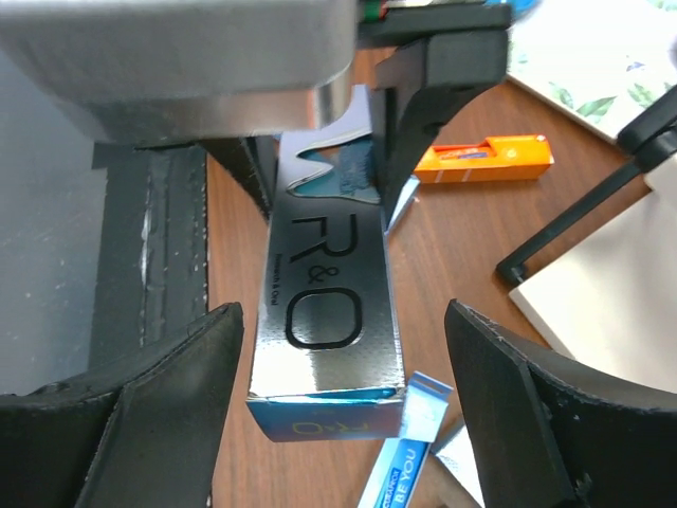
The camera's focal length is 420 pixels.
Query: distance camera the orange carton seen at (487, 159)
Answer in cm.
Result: 43.3 cm
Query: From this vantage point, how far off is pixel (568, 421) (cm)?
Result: 6.7 cm
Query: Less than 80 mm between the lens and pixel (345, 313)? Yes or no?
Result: no
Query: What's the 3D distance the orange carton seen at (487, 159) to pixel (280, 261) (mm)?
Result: 344 mm
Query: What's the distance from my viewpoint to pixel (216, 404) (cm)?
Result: 12.0 cm
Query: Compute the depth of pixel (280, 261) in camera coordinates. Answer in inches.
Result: 6.1 in
